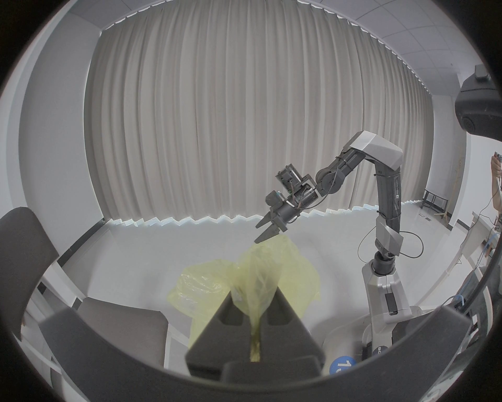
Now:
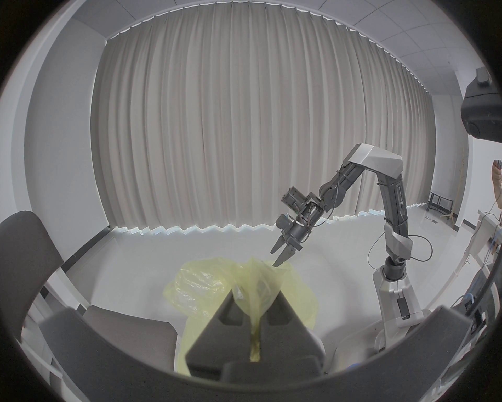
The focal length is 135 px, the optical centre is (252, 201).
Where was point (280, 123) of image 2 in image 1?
[275, 114]
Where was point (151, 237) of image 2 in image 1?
[146, 228]
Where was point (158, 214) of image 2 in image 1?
[152, 205]
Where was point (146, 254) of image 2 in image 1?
[141, 246]
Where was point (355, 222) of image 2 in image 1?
[348, 216]
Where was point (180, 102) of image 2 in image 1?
[174, 92]
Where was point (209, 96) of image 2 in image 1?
[203, 86]
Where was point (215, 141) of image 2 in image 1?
[209, 132]
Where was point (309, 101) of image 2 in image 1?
[305, 93]
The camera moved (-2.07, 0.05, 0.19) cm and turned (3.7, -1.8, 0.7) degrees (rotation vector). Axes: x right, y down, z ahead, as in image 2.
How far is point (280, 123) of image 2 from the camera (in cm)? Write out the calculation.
In image 1: (275, 114)
Lens distortion: too large to triangulate
Depth by eye ≈ 119.0 cm
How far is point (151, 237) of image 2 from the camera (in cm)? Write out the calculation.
In image 1: (146, 228)
Lens distortion: too large to triangulate
Depth by eye ≈ 133.5 cm
